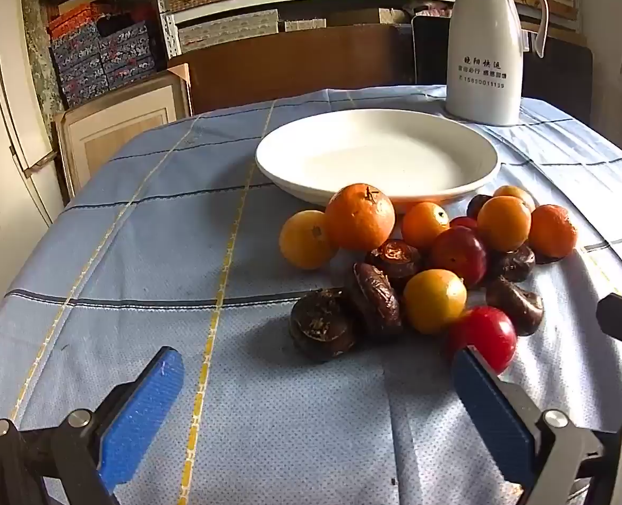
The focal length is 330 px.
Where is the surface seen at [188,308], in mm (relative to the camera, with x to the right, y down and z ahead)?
(-87, 39, 218)

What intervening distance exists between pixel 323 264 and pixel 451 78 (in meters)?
0.452

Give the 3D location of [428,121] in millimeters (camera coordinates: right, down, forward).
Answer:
(155, -175, 388)

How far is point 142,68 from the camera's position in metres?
1.079

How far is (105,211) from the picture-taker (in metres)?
0.351

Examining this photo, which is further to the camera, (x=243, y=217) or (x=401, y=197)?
(x=243, y=217)

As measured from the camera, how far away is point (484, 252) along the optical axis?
0.613 feet

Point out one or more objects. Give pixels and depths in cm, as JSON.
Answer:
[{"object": "blue checked tablecloth", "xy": [162, 239], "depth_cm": 28.9}, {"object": "empty white plate", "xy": [375, 159], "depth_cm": 35.0}, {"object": "white thermos jug", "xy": [481, 59], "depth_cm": 39.9}]

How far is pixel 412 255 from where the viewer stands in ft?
0.680

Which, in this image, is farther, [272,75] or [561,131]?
[272,75]

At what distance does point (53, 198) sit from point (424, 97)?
1467 mm

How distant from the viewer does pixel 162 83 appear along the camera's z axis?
1022 mm

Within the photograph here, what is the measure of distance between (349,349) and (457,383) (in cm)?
8.3

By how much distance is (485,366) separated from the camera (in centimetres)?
8.9

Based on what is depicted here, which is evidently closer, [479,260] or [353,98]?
[479,260]

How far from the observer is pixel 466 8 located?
1.227 ft

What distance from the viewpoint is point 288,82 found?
1.125m

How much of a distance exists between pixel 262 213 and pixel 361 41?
3.601 feet
